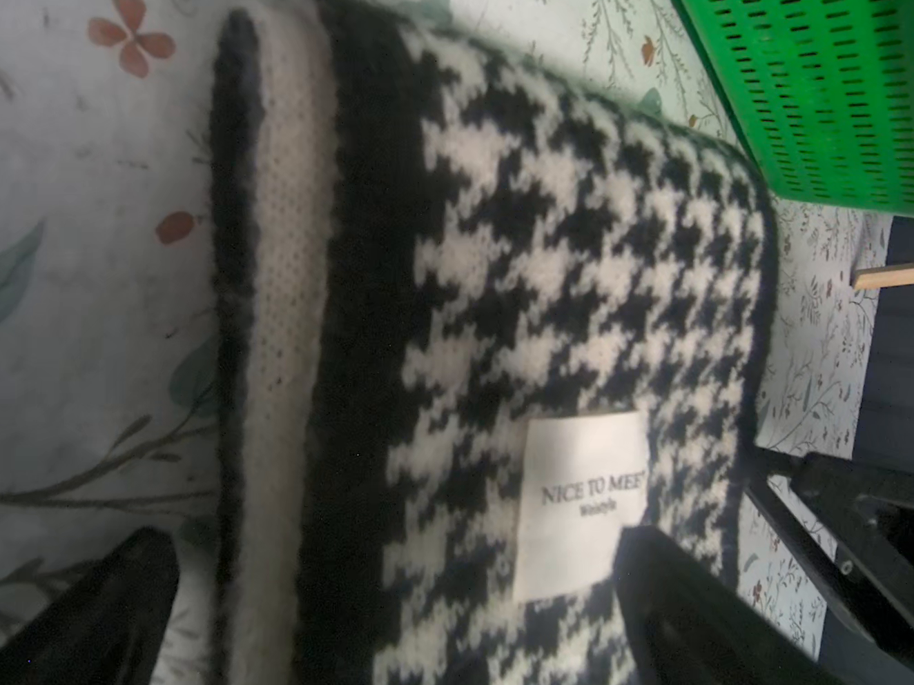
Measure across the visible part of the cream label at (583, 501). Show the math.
Physical size ≈ 4.4 cm
Edge pixels: (577, 592), (589, 415)
Apparent size = sqrt((589 - 577)^2 + (592 - 415)^2) = 177 px
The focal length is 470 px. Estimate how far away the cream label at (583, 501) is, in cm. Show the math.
Depth = focal length * physical size / apparent size = 470 * 4.4 / 177 = 11.7 cm
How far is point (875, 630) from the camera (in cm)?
19.0
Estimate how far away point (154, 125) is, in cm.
9.6
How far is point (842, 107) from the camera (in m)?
0.206
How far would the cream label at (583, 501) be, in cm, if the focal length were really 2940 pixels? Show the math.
Depth = focal length * physical size / apparent size = 2940 * 4.4 / 177 = 73.1 cm
